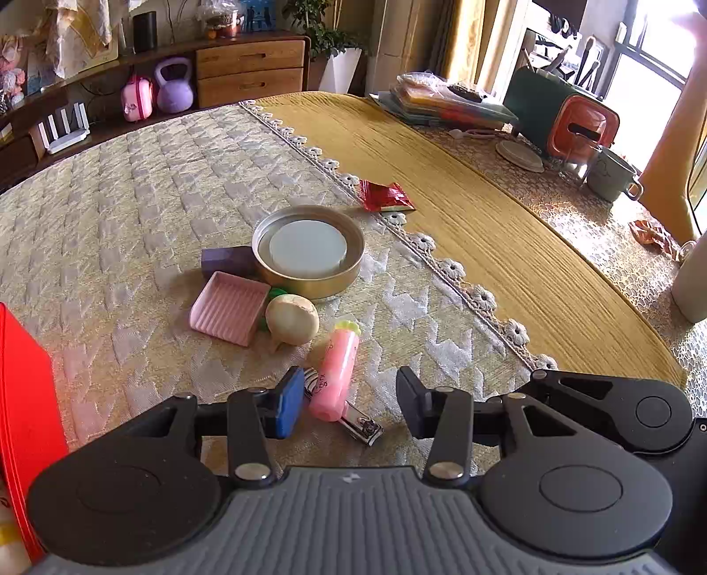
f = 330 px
Question: Compare the depth of the beige round toy and the purple block. Which is farther?
Answer: purple block

Question: What's the straight distance from the cup @ column 614, row 175 over to the red snack packet @ column 385, row 197 (cm)? Roughly is fine.
Answer: 43

Question: Can you tell me whether the metal nail clipper or the red snack packet is closer to the camera?
Answer: metal nail clipper

Question: I'd like the distance from the camera to the pink tube. [cm] Roughly is fine.
Answer: 16

Question: Say the depth of the pink ridged tray. [cm] Roughly is fine.
Answer: 20

Question: Would you mind estimating how wide the beige round toy is (cm)? Roughly is fine.
Answer: 3

Question: If you measured from the camera, would the gold tin lid or the cup be closer?
Answer: gold tin lid

